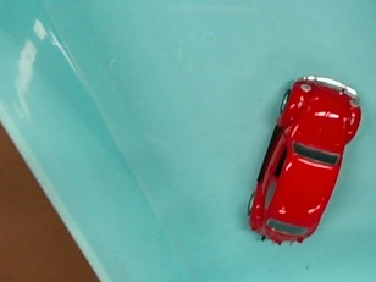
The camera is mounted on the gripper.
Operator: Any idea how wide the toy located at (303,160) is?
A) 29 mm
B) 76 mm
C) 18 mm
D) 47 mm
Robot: D
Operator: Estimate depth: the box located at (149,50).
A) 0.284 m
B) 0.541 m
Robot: A
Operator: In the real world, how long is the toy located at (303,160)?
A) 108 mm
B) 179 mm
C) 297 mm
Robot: A
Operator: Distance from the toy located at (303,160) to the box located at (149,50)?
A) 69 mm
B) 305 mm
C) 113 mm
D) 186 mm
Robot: C
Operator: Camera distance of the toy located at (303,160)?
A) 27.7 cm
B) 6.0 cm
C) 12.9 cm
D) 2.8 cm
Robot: A
